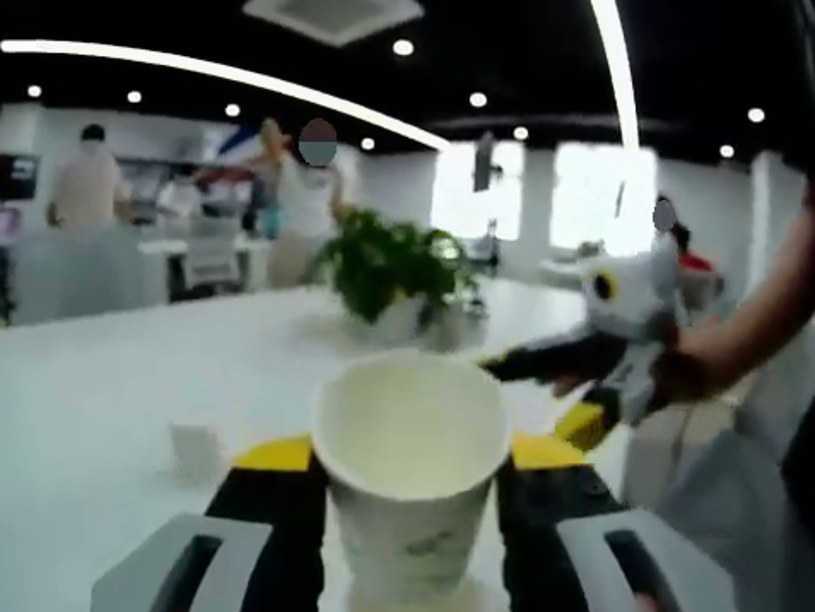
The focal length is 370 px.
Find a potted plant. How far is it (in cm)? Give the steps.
Location: (395, 276)
Opposite edges: (343, 302), (444, 231)
Size in pixels = √((444 − 343)² + (302 − 231)²) = 123 px
True size ≈ 28.4 cm
Distance from the camera = focal length × true size ÷ size in pixels = 370 × 28.4 ÷ 123 = 85.4 cm
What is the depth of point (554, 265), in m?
3.32
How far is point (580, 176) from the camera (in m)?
4.91
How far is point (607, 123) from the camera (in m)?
3.98
